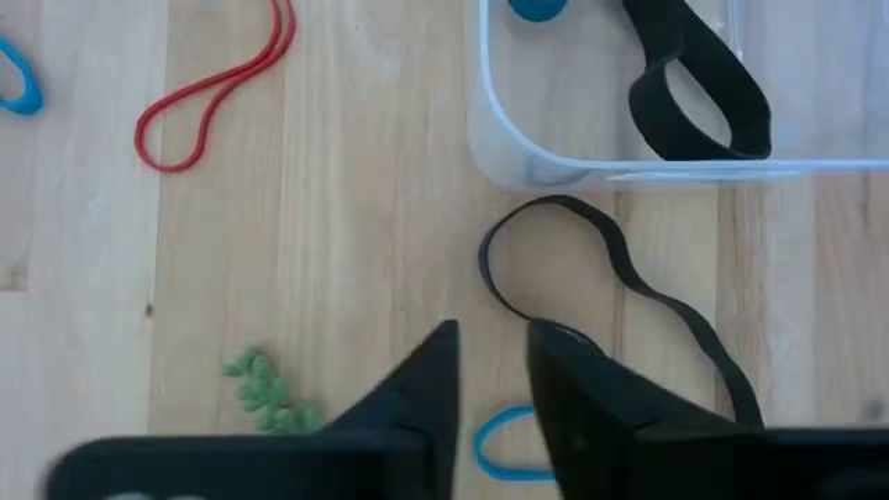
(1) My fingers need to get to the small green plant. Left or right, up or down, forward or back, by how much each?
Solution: left by 72 mm, down by 62 mm and forward by 44 mm
